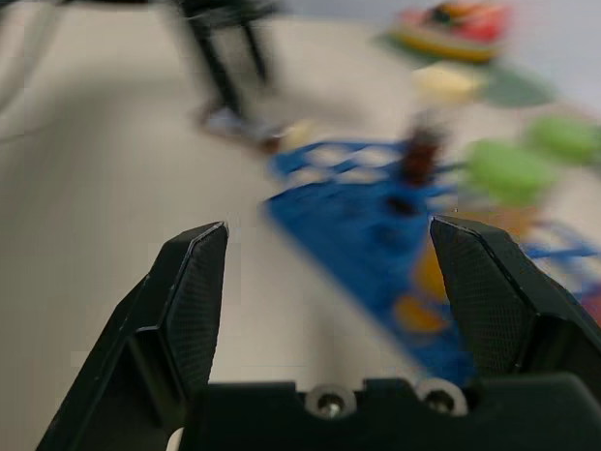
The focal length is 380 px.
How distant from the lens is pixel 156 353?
6.2cm

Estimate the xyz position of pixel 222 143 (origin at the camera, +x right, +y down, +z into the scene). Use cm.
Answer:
(-6.8, -7.1, 33.3)

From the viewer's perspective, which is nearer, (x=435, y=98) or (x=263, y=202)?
(x=435, y=98)

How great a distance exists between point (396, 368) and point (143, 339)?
16.9 cm

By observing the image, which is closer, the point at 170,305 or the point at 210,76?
the point at 170,305

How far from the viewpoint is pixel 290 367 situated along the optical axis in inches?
7.47

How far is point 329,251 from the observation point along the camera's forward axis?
23.2cm

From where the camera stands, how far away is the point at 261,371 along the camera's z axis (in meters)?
0.186

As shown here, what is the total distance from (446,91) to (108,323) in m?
0.200

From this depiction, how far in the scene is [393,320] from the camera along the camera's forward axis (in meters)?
0.207

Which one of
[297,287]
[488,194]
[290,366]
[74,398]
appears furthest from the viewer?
[297,287]

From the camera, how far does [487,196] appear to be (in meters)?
0.151

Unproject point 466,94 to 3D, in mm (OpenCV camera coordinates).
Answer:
(89, -70, 203)

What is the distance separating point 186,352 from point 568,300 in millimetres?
66

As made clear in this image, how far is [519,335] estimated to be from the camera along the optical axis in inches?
2.54

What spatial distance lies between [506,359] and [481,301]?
1.2 cm

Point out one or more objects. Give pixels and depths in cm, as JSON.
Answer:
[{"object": "rack", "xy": [361, 228], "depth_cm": 24.0}]

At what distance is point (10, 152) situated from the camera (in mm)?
285
